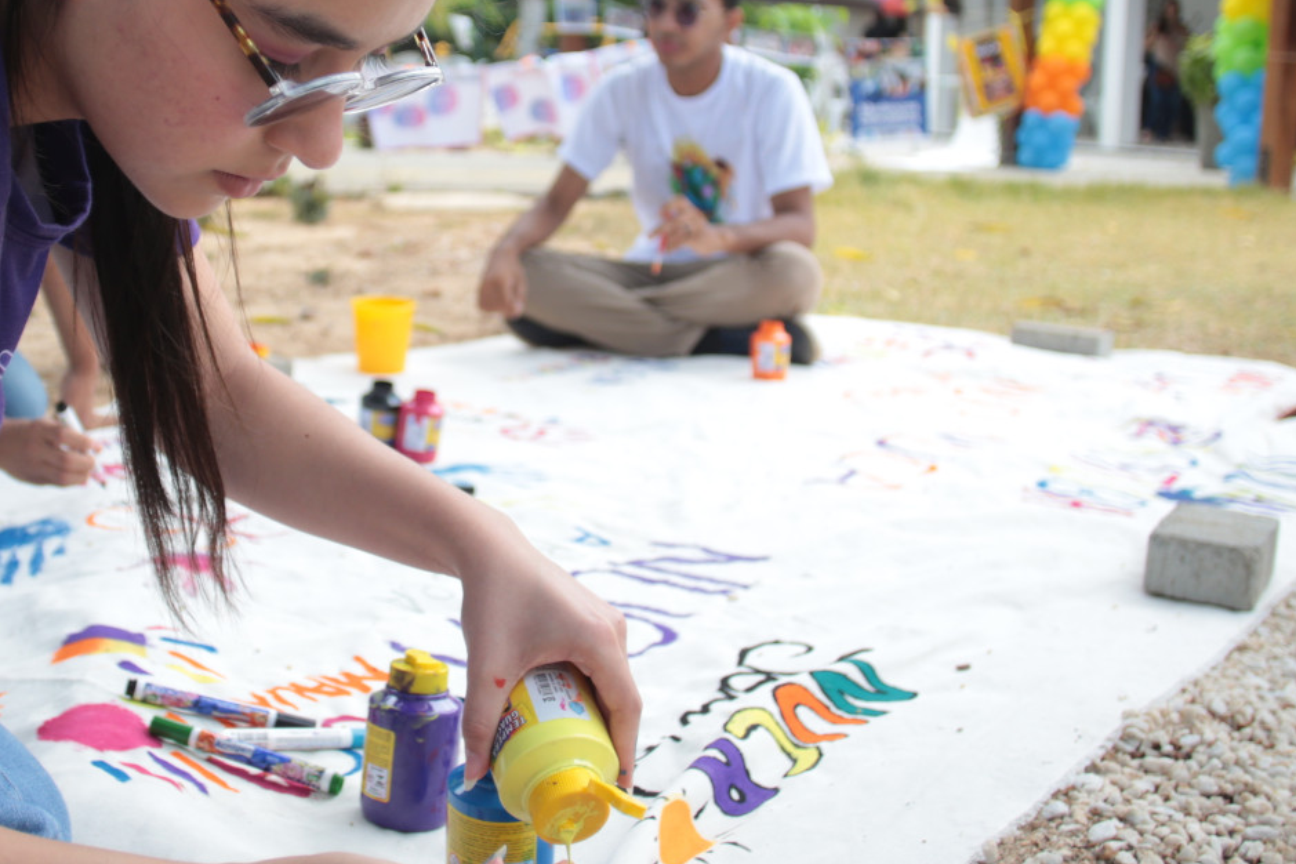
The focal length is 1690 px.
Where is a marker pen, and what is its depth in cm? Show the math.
Pixel: (297, 737)
Endpoints: (149, 726), (366, 739)
Size in pixels = √((366 - 149)² + (739 - 726)²) = 217 px
True size ≈ 14.9 cm
Distance = focal length × true size / size in pixels = 1690 × 14.9 / 217 = 116.0 cm
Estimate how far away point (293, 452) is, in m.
0.957
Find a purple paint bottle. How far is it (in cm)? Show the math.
Pixel: (411, 747)
Endpoints: (400, 832), (424, 654)
Size in pixels = √((424 - 400)² + (832 - 654)²) = 180 px
True size ≈ 11.0 cm
Distance = focal length × true size / size in pixels = 1690 × 11.0 / 180 = 103.3 cm
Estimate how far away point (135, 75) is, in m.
0.726
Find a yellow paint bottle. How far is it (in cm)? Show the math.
Pixel: (556, 758)
Endpoints: (536, 671), (576, 839)
Size in pixels = √((576 - 536)² + (839 - 671)²) = 173 px
True size ≈ 8.2 cm
Distance = focal length × true size / size in pixels = 1690 × 8.2 / 173 = 80.1 cm
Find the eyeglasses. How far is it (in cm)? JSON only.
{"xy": [323, 84], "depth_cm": 73.2}
